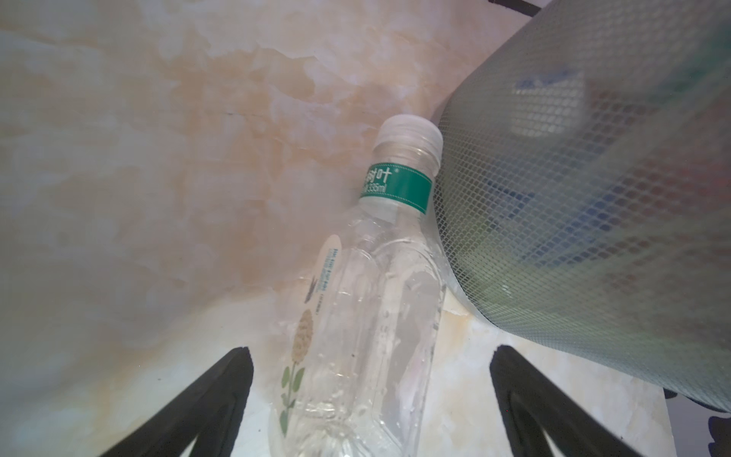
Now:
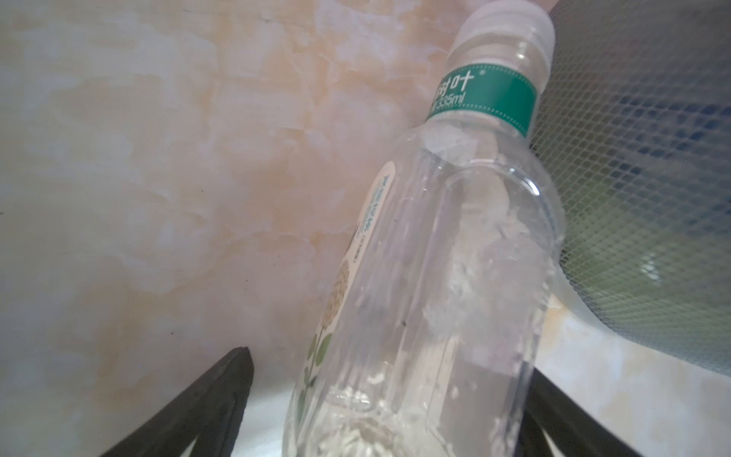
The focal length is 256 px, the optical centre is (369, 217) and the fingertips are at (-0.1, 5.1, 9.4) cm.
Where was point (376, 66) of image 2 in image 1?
[321, 144]
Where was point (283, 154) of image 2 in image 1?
[248, 221]
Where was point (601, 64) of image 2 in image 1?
[480, 142]
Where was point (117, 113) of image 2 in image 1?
[103, 201]
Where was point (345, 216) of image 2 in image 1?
[301, 265]
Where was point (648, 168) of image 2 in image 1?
[501, 221]
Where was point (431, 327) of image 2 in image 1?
[370, 354]
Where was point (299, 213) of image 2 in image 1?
[263, 267]
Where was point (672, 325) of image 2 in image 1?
[523, 322]
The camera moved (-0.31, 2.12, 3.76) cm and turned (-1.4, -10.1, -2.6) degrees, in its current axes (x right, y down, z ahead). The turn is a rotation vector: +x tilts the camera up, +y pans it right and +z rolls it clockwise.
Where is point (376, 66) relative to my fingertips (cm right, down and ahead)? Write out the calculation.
Match in image 1: (321, 144)
Lens distortion: small
With the camera's turn undone = (321, 144) rotated by (1.4, 10.1, 2.6) degrees = (370, 137)
Parallax in y = 137 − 66 = 71 px
Pixels from centre = 137 − 217 = -80 px
Depth = (focal length × move down − pixels from centre × move ahead) ÷ parallax = (256 × 2.12 − (-80) × 3.76) ÷ 71 = (542.72 − (-300.8)) ÷ 71 = 843.52 ÷ 71 = 11.9 cm
Right of the camera ≈ 0.3 cm
Down from the camera ≈ -6.6 cm
Offset = (right, down, depth) − fingertips = (0.3, -6.6, 11.9) − (-0.1, 5.1, 9.4) = (0.4, -11.7, 2.5) cm
If I closed now, would that point be between the fingertips? no
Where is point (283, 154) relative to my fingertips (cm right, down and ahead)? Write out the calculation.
Match in image 1: (248, 221)
Lens distortion: small, but non-square pixels can throw off triangulation
Estimated depth ≈ 10.9 cm
Right of the camera ≈ -3.7 cm
Down from the camera ≈ -2.5 cm
Offset = (right, down, depth) − fingertips = (-3.7, -2.5, 10.9) − (-0.1, 5.1, 9.4) = (-3.6, -7.6, 1.5) cm
If I closed now, would that point be between the fingertips? no
